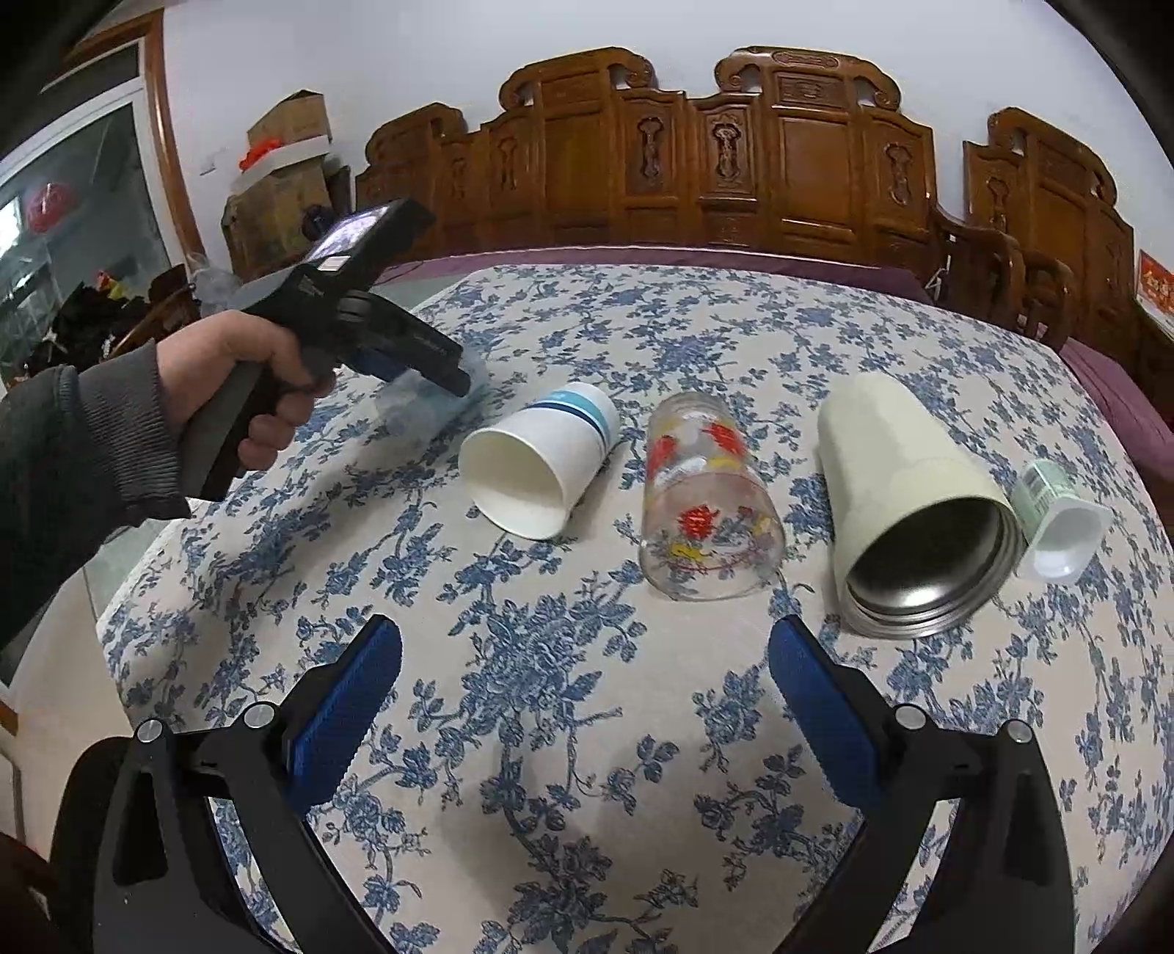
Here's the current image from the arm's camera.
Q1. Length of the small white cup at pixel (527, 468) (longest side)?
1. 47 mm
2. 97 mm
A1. 2.

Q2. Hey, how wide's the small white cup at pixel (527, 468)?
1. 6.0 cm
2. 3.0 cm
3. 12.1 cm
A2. 1.

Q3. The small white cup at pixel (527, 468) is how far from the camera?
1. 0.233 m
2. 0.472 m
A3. 1.

